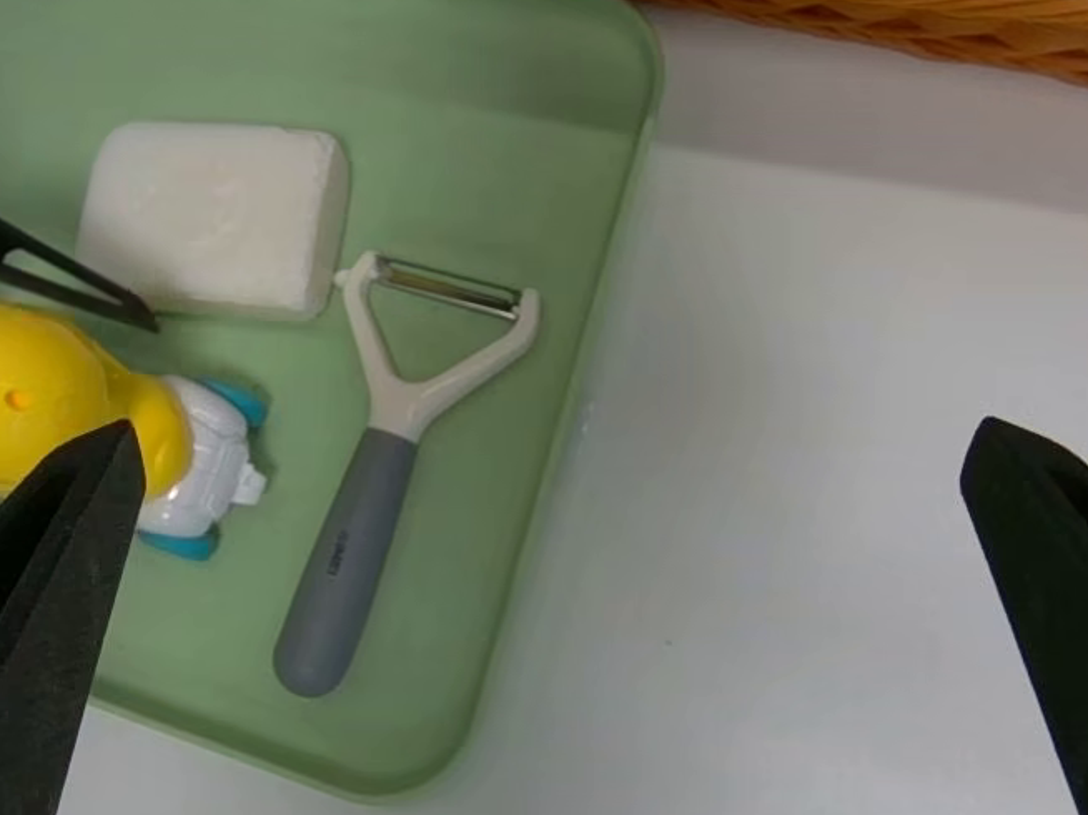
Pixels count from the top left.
the white block major axis length - 9 centimeters.
the white block span across - 6 centimeters.
the peeler z distance from camera - 33 centimeters.
depth at the white block - 35 centimeters.
